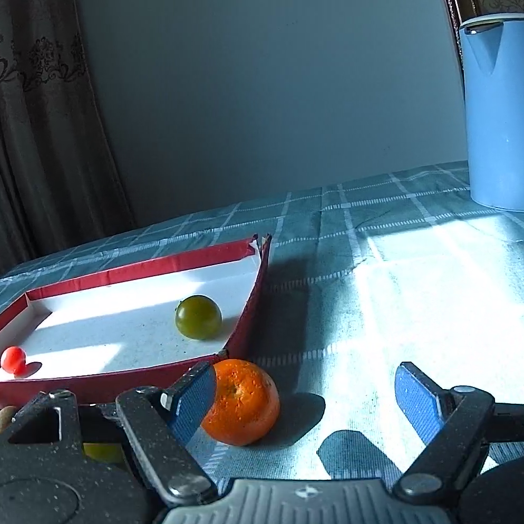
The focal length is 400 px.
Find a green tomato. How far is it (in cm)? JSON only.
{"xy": [197, 314], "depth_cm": 28.6}
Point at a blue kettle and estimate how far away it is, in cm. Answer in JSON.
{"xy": [522, 143], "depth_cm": 37.7}
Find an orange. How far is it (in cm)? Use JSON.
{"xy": [244, 411], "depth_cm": 18.1}
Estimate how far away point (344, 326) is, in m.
0.272
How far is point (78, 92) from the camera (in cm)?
120.8
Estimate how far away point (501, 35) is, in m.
0.334
